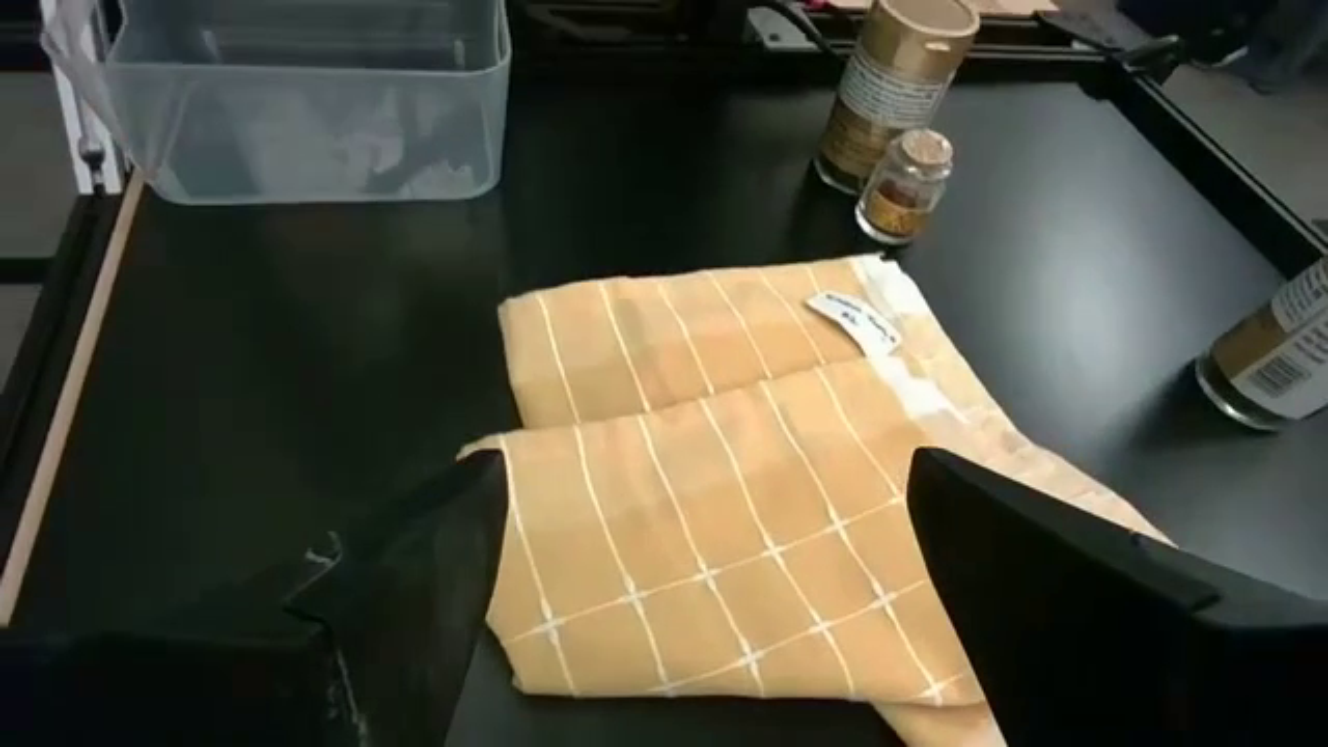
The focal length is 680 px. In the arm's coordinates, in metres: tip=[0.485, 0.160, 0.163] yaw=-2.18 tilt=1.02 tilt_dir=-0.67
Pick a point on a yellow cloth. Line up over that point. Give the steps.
Yellow cloth: pixel (712, 573)
Spot straight below the gripper: (641, 695)
Error right in the picture ≈ 0.025 m
Error up in the picture ≈ 0.042 m
Picture right, in the arm's axes = (cos(yaw), sin(yaw)) = (cos(-2.18), sin(-2.18)) = (-0.572, -0.820)
Picture up, in the arm's axes = (-sin(yaw), cos(yaw)) = (0.820, -0.572)
Move = error right × picture right + error up × picture up = 0.025 × (-0.572, -0.820) + 0.042 × (0.820, -0.572) = (0.020, -0.045) m
New position = tip + move = (0.485, 0.160) + (0.020, -0.045) = (0.505, 0.115) m
Distance to move = √(0.020² + (-0.045)²) = 0.049 m
Lined up before the move (within 0.02 m)? 0.049 ≥ 0.02, so no
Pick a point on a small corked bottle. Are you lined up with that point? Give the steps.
Small corked bottle: pixel (905, 185)
Spot straight below the gripper: (641, 695)
Error right in the picture ≈ 0.142 m
Error up in the picture ≈ 0.266 m
Picture right, in the arm's axes = (cos(yaw), sin(yaw)) = (cos(-2.18), sin(-2.18)) = (-0.572, -0.820)
Picture up, in the arm's axes = (-sin(yaw), cos(yaw)) = (0.820, -0.572)
Move = error right × picture right + error up × picture up = 0.142 × (-0.572, -0.820) + 0.266 × (0.820, -0.572) = (0.137, -0.269) m
New position = tip + move = (0.485, 0.160) + (0.137, -0.269) = (0.622, -0.109) m
Distance to move = √(0.137² + (-0.269)²) = 0.302 m
Lined up (within 0.02 m)? 0.302 ≥ 0.02, so no
